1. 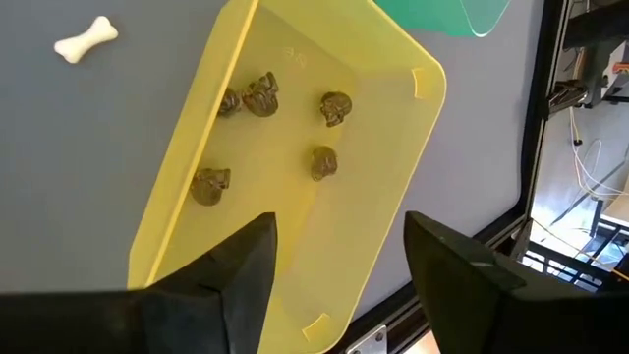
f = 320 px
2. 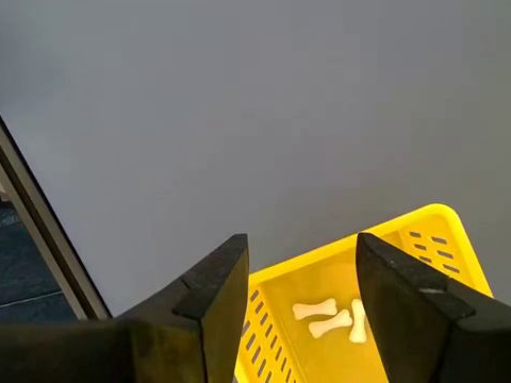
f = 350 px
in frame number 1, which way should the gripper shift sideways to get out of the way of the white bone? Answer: Right
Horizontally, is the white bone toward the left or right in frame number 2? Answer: Right
